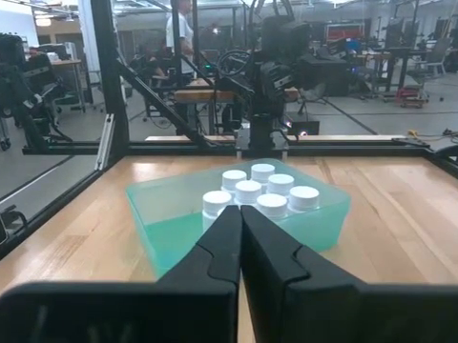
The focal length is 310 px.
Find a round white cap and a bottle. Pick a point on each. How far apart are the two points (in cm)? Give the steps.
Round white cap: pixel (216, 198), depth ~ 38.9 cm
Bottle: pixel (302, 203), depth ~ 38.4 cm
Offset across the image ~ 10.7 cm
Depth offset = 38.9 - 38.4 = 0.5 cm
Distance = sqrt(offset across the image**2 + depth offset**2) = sqrt(10.7**2 + 0.5**2) = 10.7 cm
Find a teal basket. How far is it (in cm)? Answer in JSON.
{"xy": [165, 199], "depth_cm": 47.5}
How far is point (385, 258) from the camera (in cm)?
37.6
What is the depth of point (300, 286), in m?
0.057
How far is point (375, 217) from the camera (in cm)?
46.7
